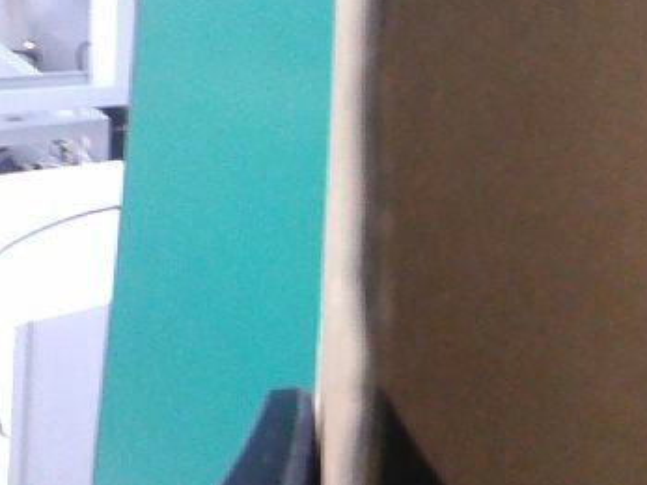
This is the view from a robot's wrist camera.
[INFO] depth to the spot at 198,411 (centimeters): 54
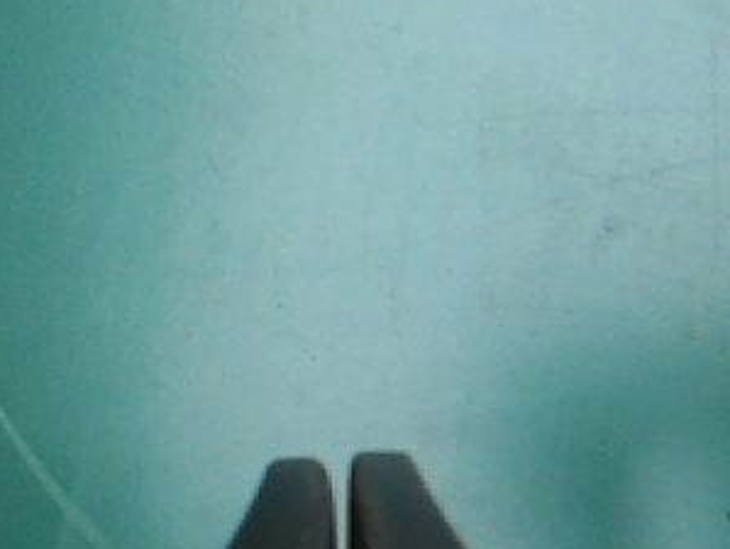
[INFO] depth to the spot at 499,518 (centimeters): 31
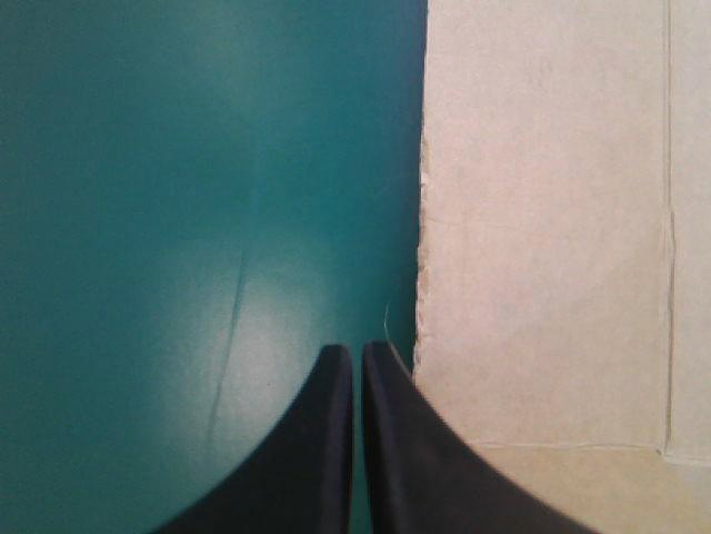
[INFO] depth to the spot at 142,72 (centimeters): 28
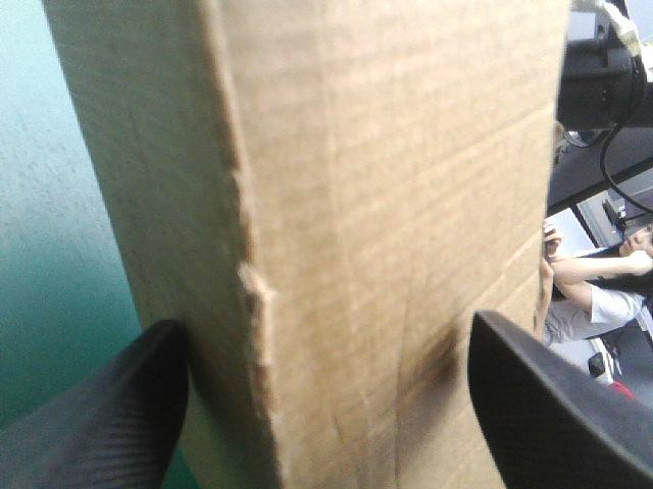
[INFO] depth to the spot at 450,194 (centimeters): 11
